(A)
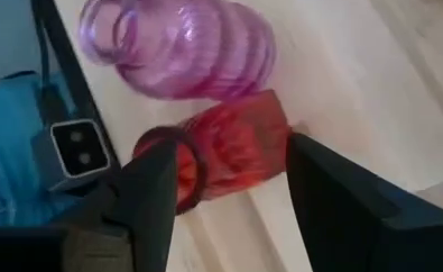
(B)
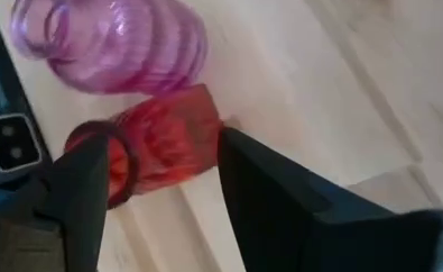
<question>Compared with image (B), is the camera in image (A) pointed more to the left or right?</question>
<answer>Left.</answer>
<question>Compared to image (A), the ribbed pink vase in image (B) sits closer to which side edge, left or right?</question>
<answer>Left.</answer>
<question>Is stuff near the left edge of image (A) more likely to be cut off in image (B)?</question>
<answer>Yes.</answer>
